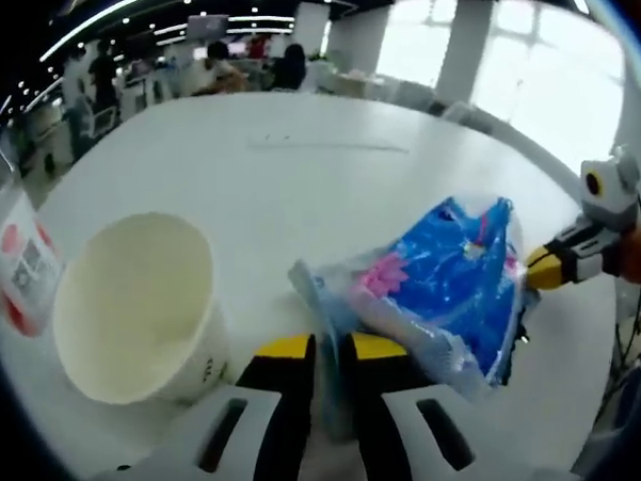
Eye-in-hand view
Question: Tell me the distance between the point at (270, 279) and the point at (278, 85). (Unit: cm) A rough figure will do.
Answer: ~255 cm

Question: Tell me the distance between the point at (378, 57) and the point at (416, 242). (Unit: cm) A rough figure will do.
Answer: ~469 cm

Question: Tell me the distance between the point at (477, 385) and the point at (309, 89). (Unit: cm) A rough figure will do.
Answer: ~272 cm

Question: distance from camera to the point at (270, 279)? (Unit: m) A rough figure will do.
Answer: ~0.15 m

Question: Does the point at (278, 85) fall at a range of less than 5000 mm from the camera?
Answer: Yes

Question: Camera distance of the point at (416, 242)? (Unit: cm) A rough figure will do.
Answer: ~14 cm

